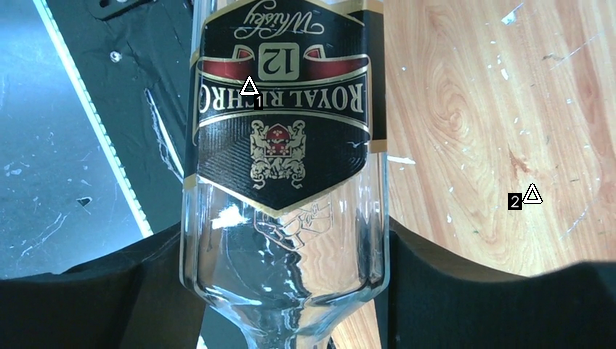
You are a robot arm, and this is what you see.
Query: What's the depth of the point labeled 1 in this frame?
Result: 8.9 cm
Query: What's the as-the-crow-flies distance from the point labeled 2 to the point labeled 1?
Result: 27.0 cm
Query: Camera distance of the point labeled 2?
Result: 25.9 cm
